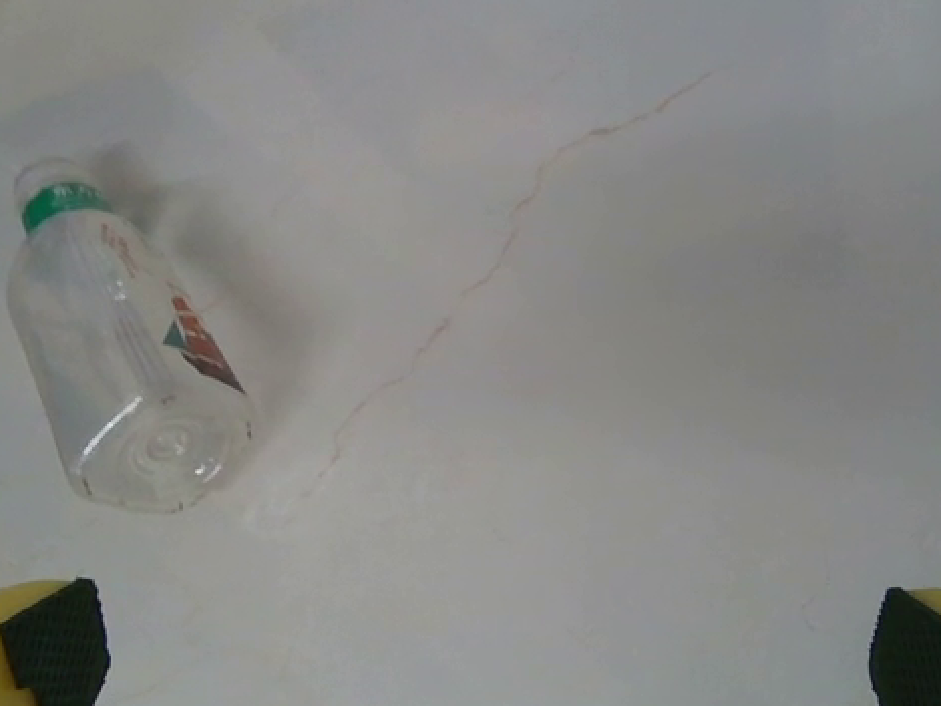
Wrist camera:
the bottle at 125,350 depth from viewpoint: 28.8 centimeters.
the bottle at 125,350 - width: 6.5 centimeters.
